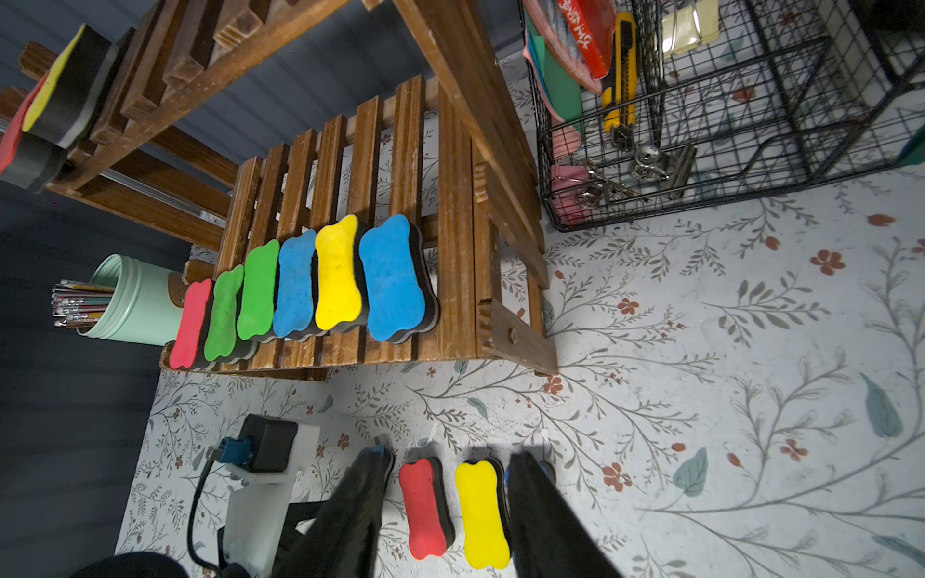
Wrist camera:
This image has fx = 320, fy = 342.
the red packet seen at (583, 30) camera depth: 28.8 cm
L/R offset from the jaws to the red packet seen at (583, 30): 11.8 cm to the right
Tool tip up/down in camera frame to the red packet seen at (583, 30): up
